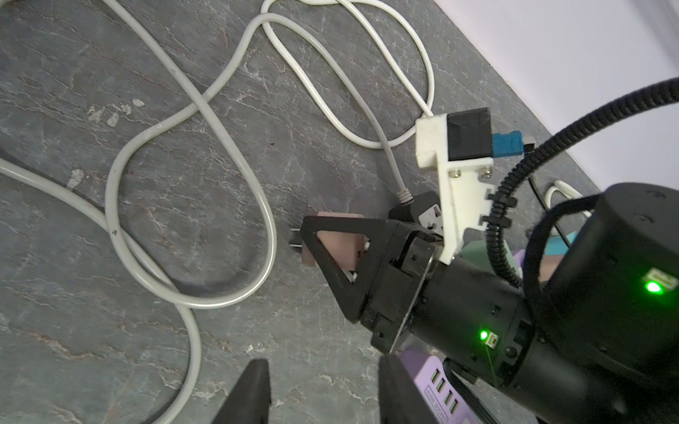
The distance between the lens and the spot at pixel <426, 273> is 184 millimetres.
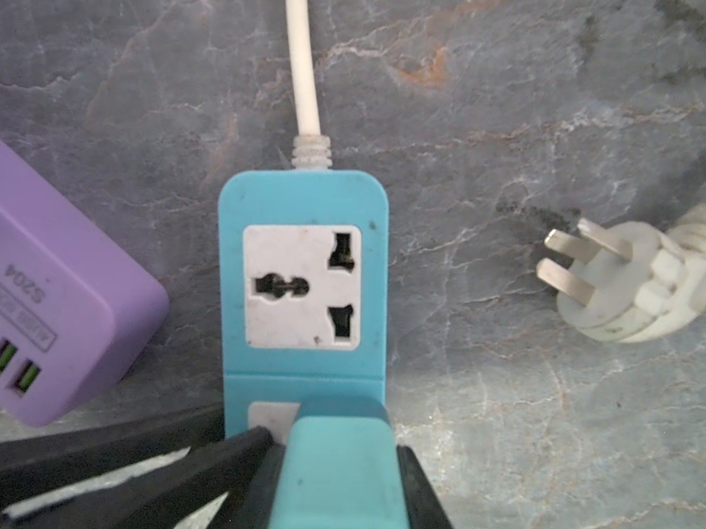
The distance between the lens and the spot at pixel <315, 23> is 123 millimetres.
